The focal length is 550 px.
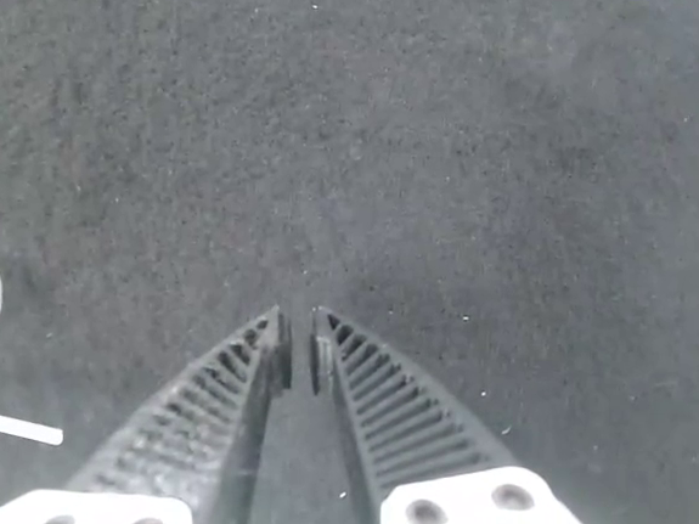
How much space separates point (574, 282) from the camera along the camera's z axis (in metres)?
0.17

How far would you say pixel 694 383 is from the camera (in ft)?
0.54

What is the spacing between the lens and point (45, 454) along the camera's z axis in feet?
0.49

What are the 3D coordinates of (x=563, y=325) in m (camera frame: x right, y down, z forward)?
(0.064, 0.019, 0.167)

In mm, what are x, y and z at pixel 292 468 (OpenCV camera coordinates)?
(-16, 57, 153)

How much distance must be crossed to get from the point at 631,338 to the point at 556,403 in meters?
0.03

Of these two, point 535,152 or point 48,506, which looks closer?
point 48,506

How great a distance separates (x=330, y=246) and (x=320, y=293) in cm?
1.5

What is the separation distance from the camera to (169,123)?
6.93 inches

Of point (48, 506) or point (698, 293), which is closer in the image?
point (48, 506)

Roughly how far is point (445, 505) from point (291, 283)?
0.10 m

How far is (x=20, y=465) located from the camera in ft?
0.48

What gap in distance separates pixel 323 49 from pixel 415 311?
0.310 feet

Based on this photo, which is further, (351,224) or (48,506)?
(351,224)

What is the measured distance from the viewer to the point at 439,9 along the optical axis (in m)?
0.19

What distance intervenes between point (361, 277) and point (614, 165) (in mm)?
91

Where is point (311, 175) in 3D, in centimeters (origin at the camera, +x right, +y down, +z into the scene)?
(-1.2, -2.8, 17.4)

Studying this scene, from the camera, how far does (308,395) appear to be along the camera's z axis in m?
0.16

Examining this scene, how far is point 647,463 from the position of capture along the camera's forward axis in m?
0.16

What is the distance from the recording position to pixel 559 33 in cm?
19.2

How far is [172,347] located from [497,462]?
4.06 inches
